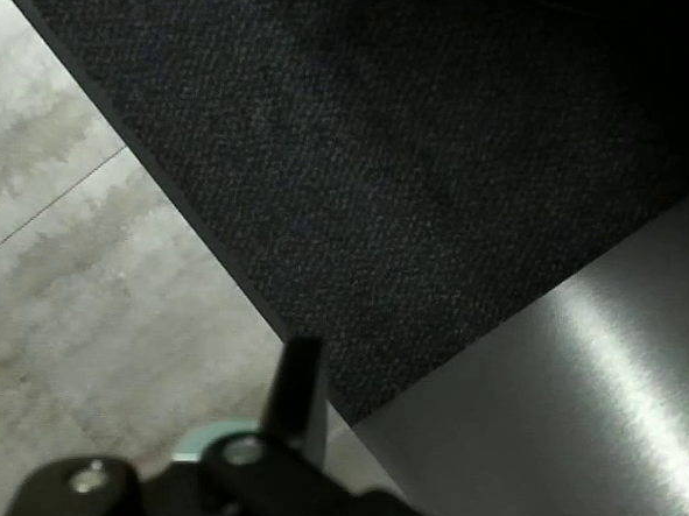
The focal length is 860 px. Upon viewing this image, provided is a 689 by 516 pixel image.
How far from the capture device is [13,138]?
1096mm

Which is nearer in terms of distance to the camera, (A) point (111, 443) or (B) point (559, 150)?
(B) point (559, 150)

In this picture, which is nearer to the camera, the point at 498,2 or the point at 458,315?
the point at 498,2

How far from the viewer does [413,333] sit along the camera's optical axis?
1.113 m

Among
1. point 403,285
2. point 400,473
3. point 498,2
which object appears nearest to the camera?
point 400,473

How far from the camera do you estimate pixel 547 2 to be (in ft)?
3.391

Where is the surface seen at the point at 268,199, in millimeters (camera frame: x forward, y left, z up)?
(1096, 95, 74)

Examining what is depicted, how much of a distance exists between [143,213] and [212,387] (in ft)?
0.806

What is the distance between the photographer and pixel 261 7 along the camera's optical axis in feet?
3.452

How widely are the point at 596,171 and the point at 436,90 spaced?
22.6cm

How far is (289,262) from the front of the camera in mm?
1108

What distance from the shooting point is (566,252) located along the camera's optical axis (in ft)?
3.560

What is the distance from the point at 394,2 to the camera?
104.3 cm

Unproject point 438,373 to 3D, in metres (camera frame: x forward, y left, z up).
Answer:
(1.037, -0.116, -0.141)

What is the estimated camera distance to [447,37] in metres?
1.048

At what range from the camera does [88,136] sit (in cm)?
109.0

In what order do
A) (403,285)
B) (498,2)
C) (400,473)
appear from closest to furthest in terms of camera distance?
(400,473) < (498,2) < (403,285)

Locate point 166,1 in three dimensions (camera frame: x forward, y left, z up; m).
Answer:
(1.057, 0.214, 0.310)

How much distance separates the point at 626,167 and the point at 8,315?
0.818 m

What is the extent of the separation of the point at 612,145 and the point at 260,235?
0.460m

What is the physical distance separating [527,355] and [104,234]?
562 mm

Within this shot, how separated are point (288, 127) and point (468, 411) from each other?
43.3 centimetres

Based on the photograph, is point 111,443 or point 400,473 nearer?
point 400,473
